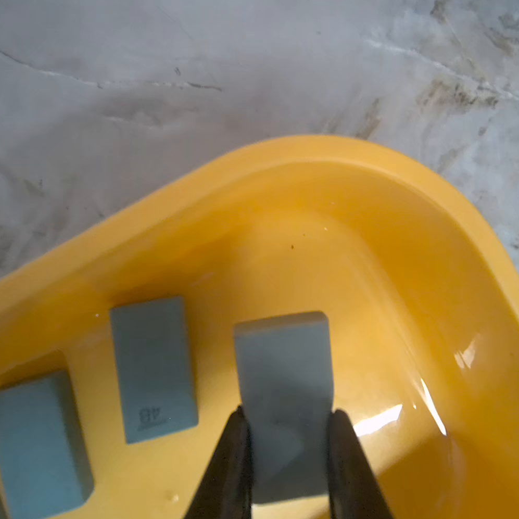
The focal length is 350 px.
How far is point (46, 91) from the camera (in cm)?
13.2
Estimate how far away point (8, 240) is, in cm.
13.1
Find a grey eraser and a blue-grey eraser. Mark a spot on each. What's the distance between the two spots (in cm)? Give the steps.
Grey eraser: at (280, 346), depth: about 8.6 cm
Blue-grey eraser: at (37, 438), depth: about 11.9 cm
Difference across the image: about 9.2 cm
Depth difference = 11.9 - 8.6 = 3.3 cm
Straight-line distance = sqrt(difference across the image^2 + depth difference^2) = sqrt(9.2^2 + 3.3^2) = 9.8 cm
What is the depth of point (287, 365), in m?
0.09
